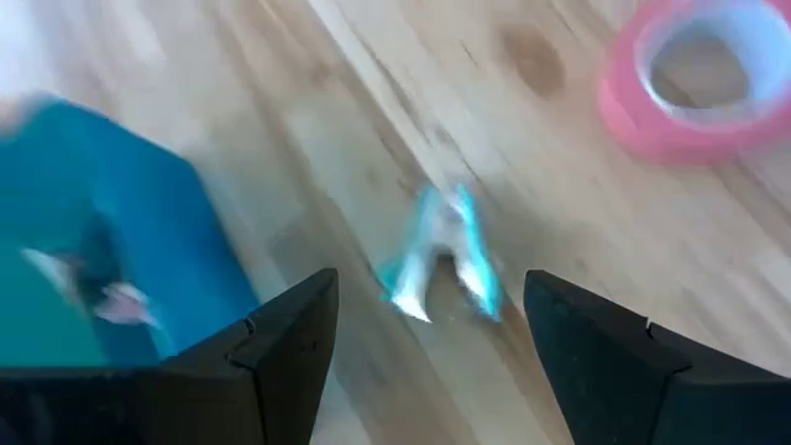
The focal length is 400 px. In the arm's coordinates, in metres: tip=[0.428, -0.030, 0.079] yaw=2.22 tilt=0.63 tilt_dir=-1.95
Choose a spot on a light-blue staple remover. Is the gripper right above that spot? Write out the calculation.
Light-blue staple remover: at (473, 256)
Spot straight below the gripper: (467, 296)
Offset right in the image ~ 0.003 m
Offset up in the image ~ 0.015 m
Image right, in the arm's axes = (cos(yaw), sin(yaw)) = (cos(2.22), sin(2.22)) = (-0.605, 0.797)
Image up, in the arm's axes = (-sin(yaw), cos(yaw)) = (-0.797, -0.605)
Move = offset right * image right + offset up * image up = 0.003 * (-0.605, 0.797) + 0.015 * (-0.797, -0.605) = (-0.014, -0.007) m
New position = tip + move = (0.428, -0.030) + (-0.014, -0.007) = (0.414, -0.037) m
Length of the move = sqrt((-0.014)**2 + (-0.007)**2) = 0.016 m
Lined up (within 0.02 m)? 0.016 < 0.02, so yes
